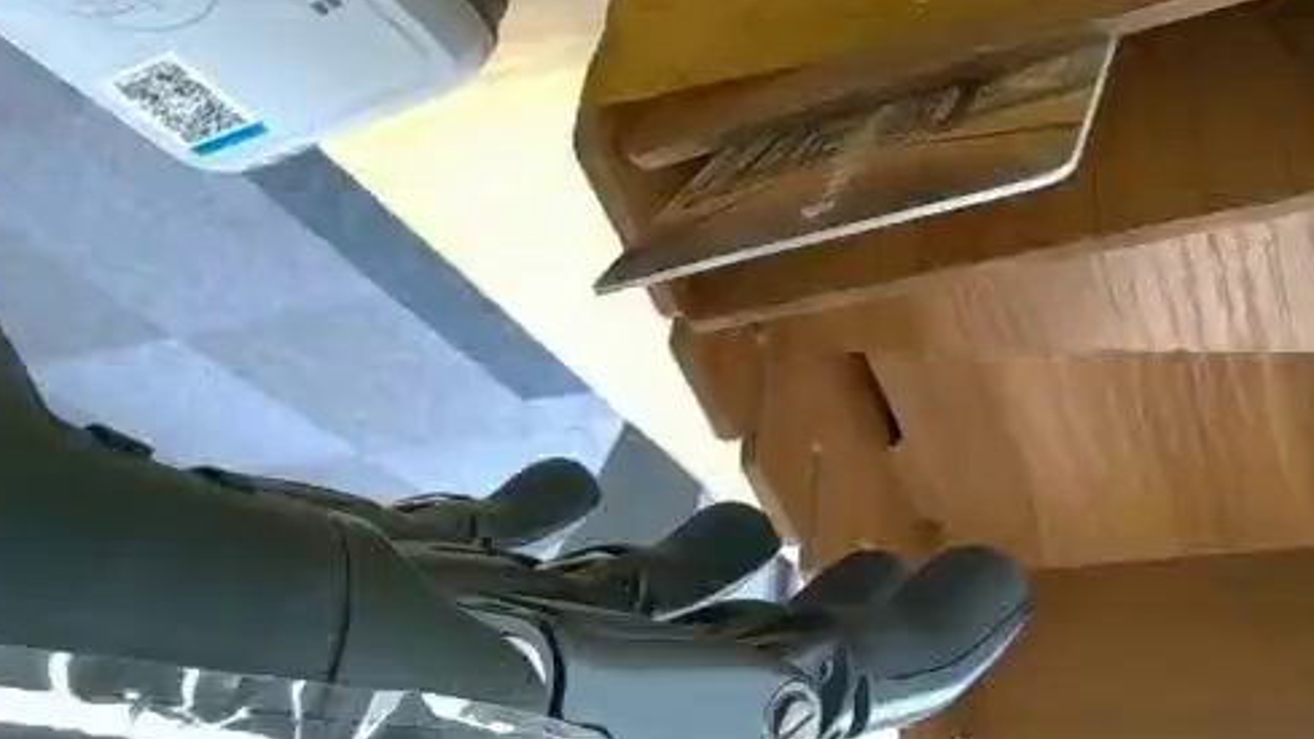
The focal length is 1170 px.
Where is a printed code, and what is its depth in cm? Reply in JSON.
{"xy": [165, 90], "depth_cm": 22.9}
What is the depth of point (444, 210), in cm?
31.0
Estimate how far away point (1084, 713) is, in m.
0.237
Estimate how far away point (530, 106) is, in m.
0.268
